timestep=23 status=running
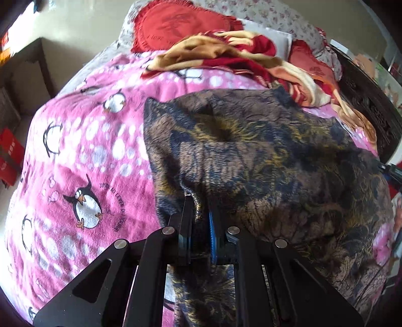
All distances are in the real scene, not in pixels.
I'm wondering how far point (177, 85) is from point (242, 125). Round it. ~0.11 m
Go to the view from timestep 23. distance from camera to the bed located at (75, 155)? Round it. ~0.14 m
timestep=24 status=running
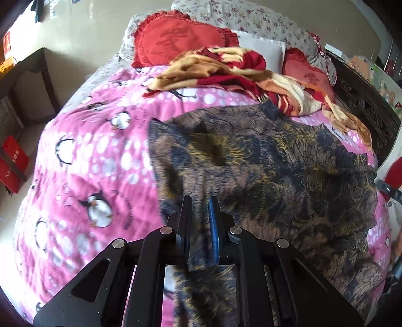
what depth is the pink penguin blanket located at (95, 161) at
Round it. ~0.18 m
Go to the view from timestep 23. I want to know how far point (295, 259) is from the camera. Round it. ~0.05 m
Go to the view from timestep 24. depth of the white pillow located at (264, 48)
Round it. ~0.50 m
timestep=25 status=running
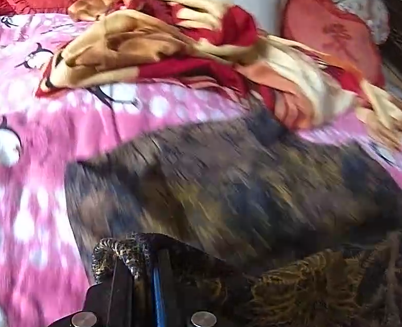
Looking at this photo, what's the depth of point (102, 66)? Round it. ~0.27 m
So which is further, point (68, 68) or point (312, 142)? point (312, 142)
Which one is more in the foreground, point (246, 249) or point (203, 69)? point (246, 249)
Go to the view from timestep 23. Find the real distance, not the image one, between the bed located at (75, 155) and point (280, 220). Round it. ~0.23 m
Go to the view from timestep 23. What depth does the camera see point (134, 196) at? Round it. ~0.14 m
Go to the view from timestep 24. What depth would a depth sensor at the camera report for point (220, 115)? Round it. ~0.20 m
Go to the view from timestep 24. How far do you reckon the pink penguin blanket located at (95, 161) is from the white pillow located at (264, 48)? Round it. ~0.74 m
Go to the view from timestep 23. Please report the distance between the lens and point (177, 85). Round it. ~0.19 m
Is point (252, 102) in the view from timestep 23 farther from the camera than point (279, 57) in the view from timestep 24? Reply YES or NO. NO
